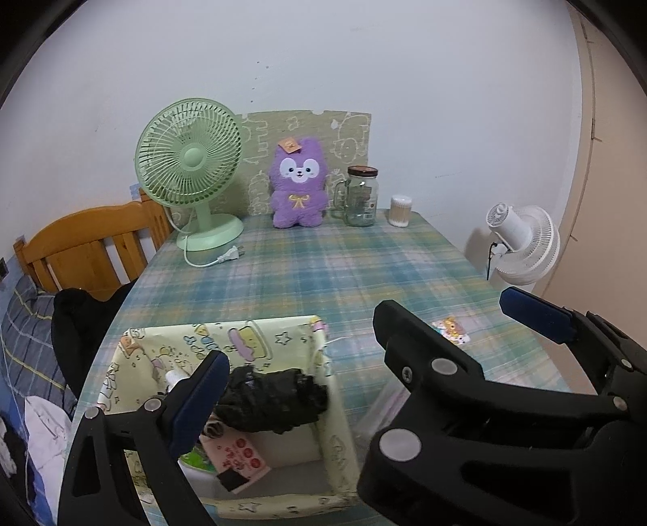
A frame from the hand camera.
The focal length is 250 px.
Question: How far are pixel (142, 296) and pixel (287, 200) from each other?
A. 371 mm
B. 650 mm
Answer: A

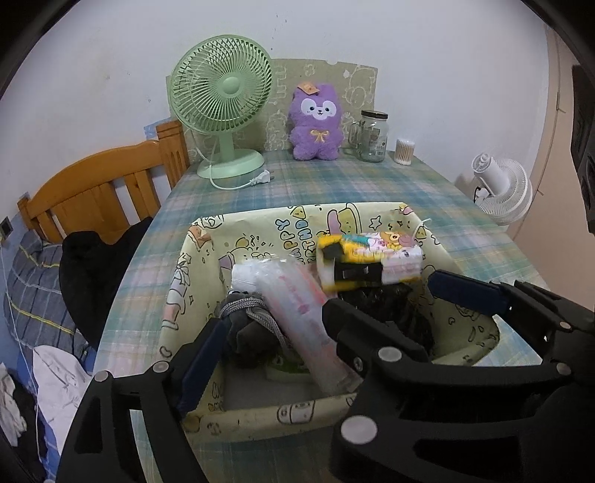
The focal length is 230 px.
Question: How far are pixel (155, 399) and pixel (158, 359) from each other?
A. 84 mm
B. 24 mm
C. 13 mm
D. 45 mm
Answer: D

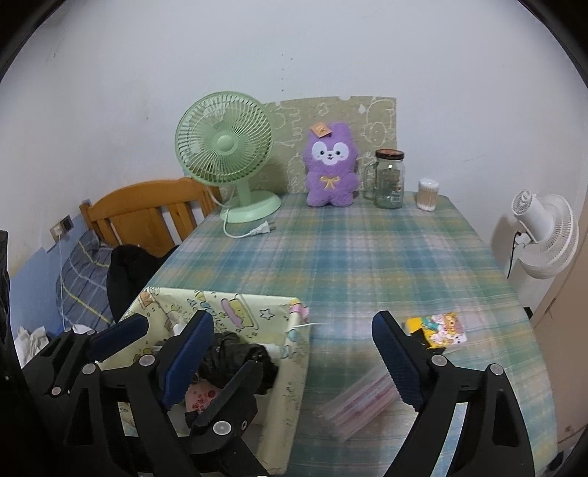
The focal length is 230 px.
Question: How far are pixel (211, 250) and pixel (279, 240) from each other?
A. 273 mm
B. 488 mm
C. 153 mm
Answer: C

